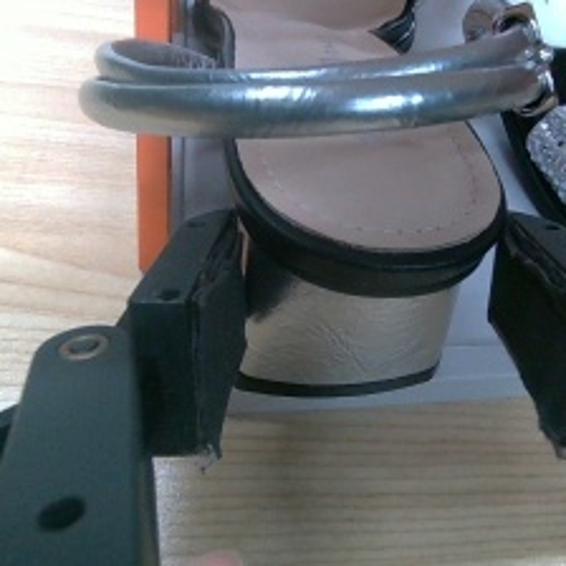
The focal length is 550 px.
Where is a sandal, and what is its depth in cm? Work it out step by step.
Position in the image: (372, 208)
Edge pixels: (100, 68), (488, 246)
Size in the image = √((488 - 100)² + (246 - 68)²) = 427 px
Actual size ≈ 7.2 cm
Depth = focal length · actual size / size in the image = 550 · 7.2 / 427 = 9.3 cm
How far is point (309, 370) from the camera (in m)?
0.10
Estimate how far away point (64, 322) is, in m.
0.13
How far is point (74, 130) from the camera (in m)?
0.17
